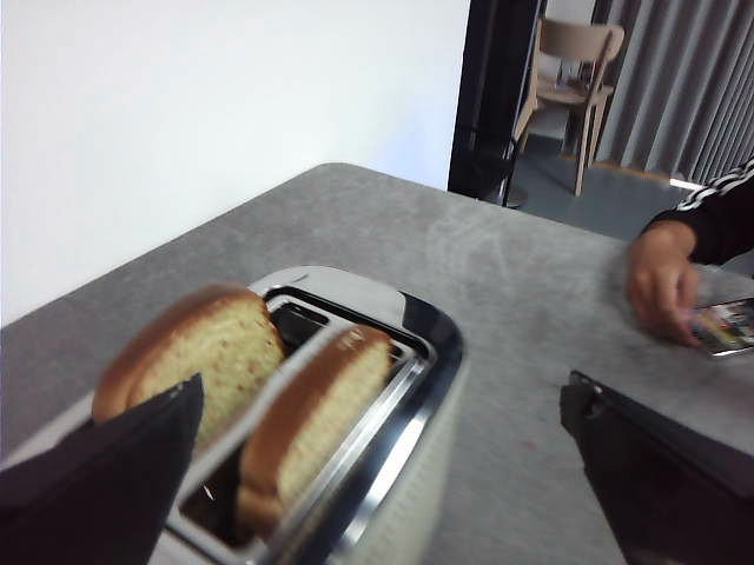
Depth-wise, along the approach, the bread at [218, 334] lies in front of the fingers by 137 millimeters.
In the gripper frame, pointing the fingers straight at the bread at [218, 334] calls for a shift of 87 millimeters left and 51 millimeters down.
